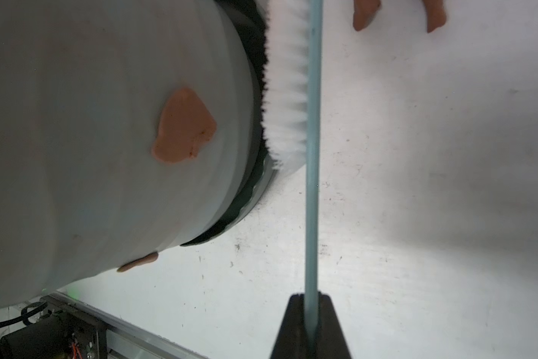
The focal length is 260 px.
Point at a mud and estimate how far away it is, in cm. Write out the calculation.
Position in the image: (184, 126)
Edge pixels: (155, 158), (203, 102)
Apparent span = √((203 − 155)² + (158 − 102)²) = 74 px
Actual span ≈ 3.9 cm
Distance from the camera = focal length × actual span ÷ apparent span = 260 × 3.9 ÷ 74 = 13.7 cm
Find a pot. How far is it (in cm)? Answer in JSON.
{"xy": [56, 93], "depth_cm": 9.4}
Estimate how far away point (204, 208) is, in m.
0.172
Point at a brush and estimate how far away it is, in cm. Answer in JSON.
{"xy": [313, 172], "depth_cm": 7.8}
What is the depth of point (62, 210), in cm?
10.3
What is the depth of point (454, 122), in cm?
14.2
